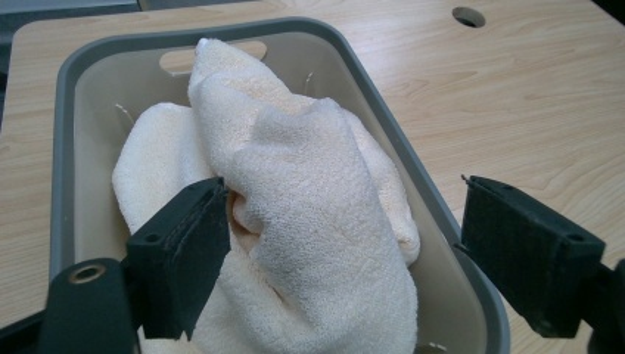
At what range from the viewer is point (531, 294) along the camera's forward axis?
0.239 feet

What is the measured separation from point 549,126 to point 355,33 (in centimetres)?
24.6

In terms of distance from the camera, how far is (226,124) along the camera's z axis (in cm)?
17.5

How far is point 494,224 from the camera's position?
84 mm

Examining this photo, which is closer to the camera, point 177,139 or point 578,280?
point 578,280

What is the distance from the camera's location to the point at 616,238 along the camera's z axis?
28.4 cm

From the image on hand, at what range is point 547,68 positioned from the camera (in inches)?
15.97

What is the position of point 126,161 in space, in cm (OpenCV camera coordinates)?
(-11.9, -1.0, 20.5)

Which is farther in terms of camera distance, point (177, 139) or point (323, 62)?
point (323, 62)

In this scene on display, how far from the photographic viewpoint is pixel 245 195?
0.488 ft

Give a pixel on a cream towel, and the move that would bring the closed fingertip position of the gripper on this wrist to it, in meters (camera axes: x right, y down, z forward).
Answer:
(310, 221), offset (-0.011, 0.012, 0.018)

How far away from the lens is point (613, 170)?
1.072 feet

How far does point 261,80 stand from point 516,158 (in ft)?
0.877

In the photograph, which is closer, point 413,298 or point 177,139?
point 413,298

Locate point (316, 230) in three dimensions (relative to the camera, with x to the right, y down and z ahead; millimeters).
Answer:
(2, 22, 130)

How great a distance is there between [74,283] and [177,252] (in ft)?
0.059

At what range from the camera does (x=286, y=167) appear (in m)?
0.140

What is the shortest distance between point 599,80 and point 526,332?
0.360 meters
